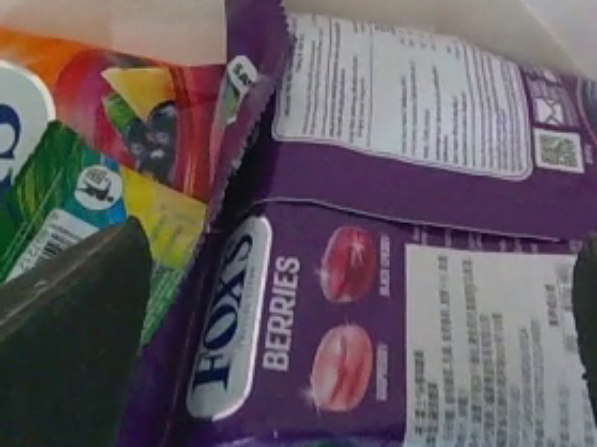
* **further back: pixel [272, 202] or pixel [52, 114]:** pixel [52, 114]
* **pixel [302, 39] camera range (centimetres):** 21.2
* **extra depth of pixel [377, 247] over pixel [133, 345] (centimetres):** 2.6
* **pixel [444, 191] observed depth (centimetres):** 18.9
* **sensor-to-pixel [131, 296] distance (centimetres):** 15.0
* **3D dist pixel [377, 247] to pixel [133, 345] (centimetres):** 5.5
